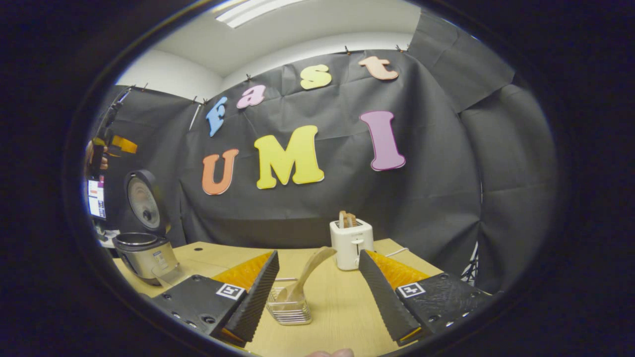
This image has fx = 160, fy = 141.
Which of the spot at (358, 101) and the wooden table at pixel (337, 307) is at the front, depth-wise?
the wooden table at pixel (337, 307)

I'm wondering how far the spot at (268, 185) is from the white toaster at pixel (351, 238).
50.4 centimeters

Compared with the spot at (211, 185), is the white toaster at pixel (351, 238) farther from the camera?
no

the depth at the spot at (228, 225)?
83.3 centimeters

Please report the distance between the lens and the spot at (268, 185).
78.4 centimeters

